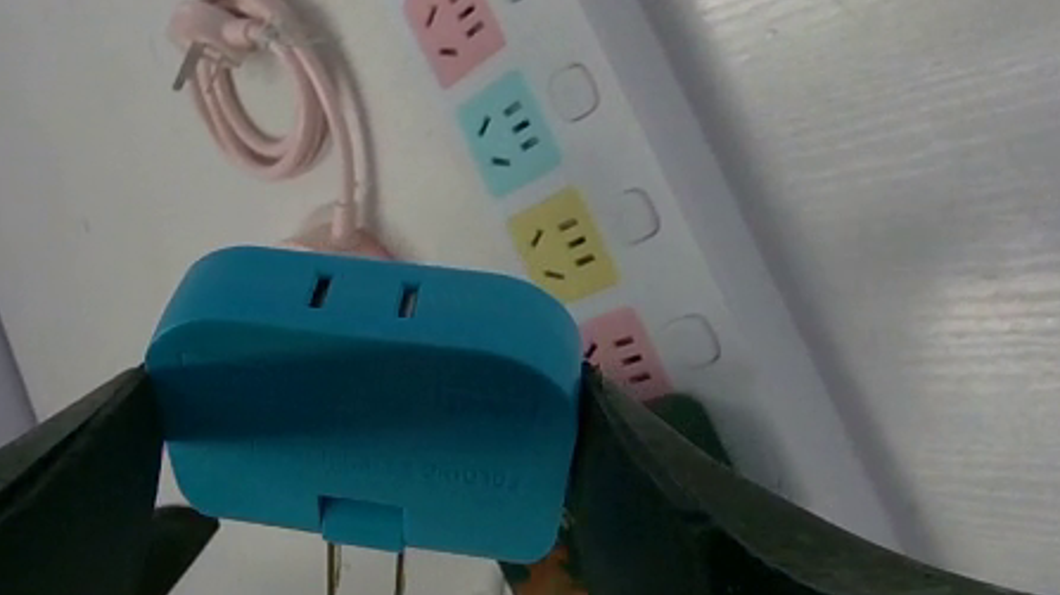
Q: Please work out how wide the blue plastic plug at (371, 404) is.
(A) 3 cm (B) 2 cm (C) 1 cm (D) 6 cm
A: D
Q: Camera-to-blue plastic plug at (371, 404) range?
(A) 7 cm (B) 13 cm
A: B
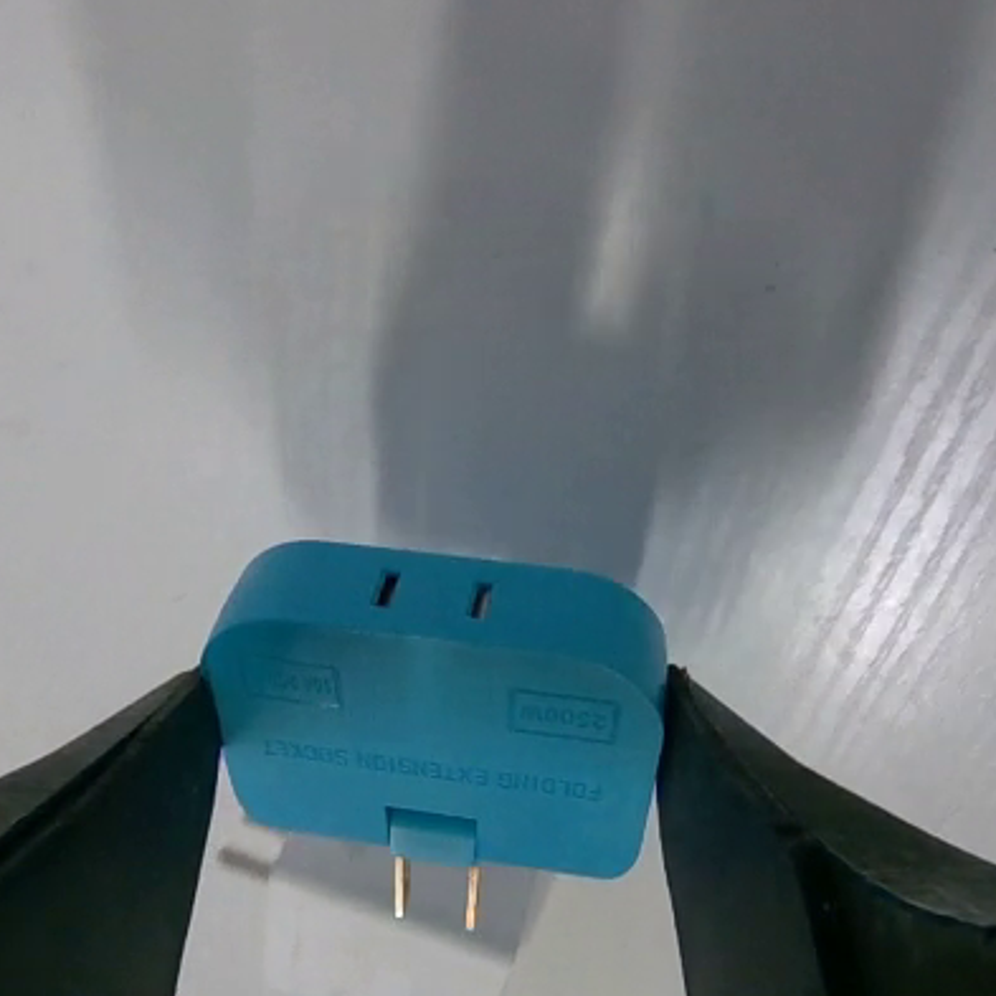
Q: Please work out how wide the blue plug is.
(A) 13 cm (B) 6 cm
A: B
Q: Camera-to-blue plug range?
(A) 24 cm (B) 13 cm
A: B
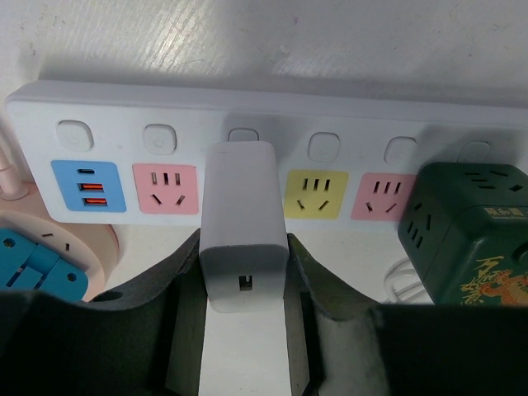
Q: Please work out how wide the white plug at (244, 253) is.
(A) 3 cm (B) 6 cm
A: A
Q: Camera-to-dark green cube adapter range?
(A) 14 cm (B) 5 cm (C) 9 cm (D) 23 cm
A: A
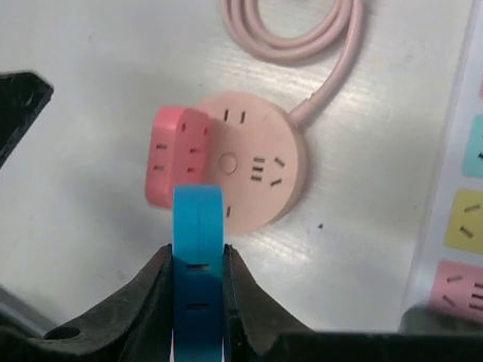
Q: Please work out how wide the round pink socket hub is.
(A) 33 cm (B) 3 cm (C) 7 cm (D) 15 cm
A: C
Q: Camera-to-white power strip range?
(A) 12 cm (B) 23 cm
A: B
